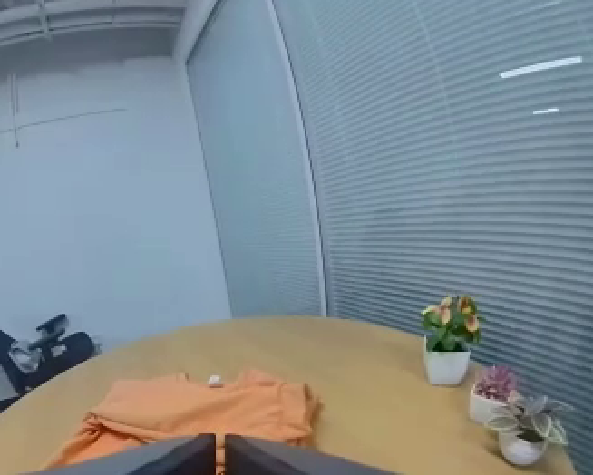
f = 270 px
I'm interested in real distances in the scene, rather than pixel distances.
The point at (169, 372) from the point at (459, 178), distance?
Around 85.1 cm.

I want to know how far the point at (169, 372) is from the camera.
It's roughly 49.4 cm from the lens.

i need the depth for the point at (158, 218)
Approximately 184.3 cm.

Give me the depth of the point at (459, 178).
Maybe 71.1 cm.

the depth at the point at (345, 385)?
That's 44.0 cm.

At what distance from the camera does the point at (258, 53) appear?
Looks like 124.1 cm.

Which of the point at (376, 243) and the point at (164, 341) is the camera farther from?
The point at (376, 243) is further.

